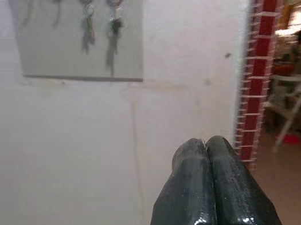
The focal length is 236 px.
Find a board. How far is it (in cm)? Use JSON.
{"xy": [74, 40], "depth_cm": 59.8}
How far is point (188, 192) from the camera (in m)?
0.06
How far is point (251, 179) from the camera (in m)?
0.07
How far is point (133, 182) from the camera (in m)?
0.76
